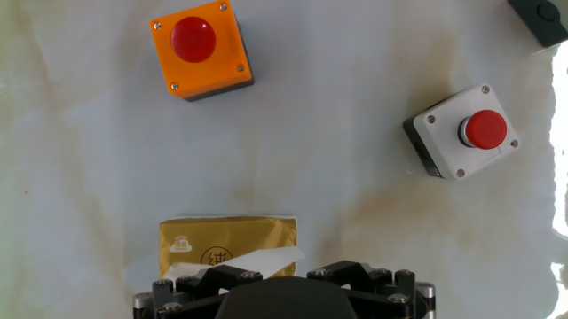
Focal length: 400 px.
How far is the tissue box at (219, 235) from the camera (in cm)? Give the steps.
Actual span ≈ 13.7 cm
Edges: (160, 250), (293, 218)
Span in pixels = √((293 - 160)² + (250 - 218)²) = 137 px
Depth = focal length · actual span / span in pixels = 400 · 13.7 / 137 = 40.0 cm
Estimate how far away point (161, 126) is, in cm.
44.6
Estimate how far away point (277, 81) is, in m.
0.446
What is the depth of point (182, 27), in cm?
35.7
